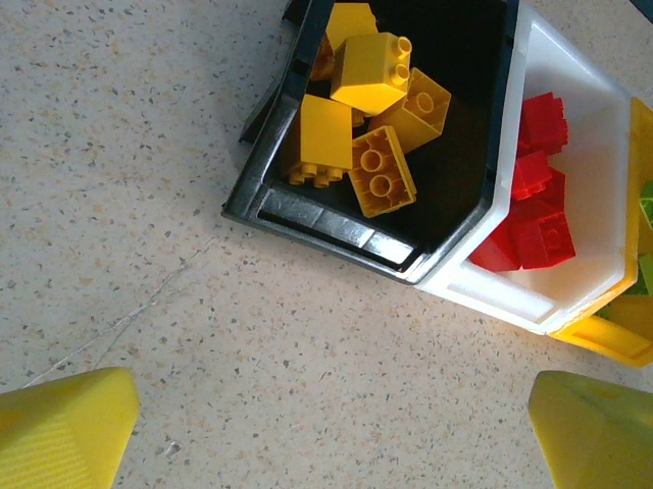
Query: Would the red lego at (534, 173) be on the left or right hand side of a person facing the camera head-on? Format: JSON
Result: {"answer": "left"}
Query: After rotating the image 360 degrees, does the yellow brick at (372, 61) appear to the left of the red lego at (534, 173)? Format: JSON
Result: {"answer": "yes"}
